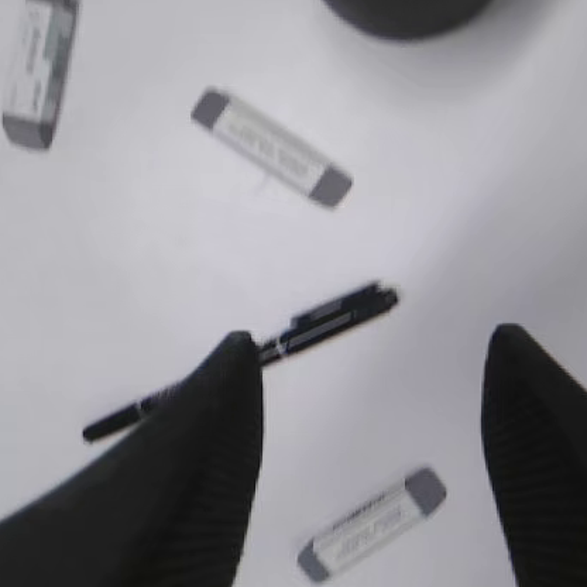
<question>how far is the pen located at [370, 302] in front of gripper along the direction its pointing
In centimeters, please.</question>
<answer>13.2 cm</answer>
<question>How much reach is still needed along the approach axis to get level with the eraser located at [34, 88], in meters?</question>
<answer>0.162 m</answer>
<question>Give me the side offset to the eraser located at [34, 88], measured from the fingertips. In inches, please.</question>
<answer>left by 4.8 in</answer>
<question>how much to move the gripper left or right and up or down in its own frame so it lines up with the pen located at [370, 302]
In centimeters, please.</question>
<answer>right by 0.1 cm and down by 5.9 cm</answer>
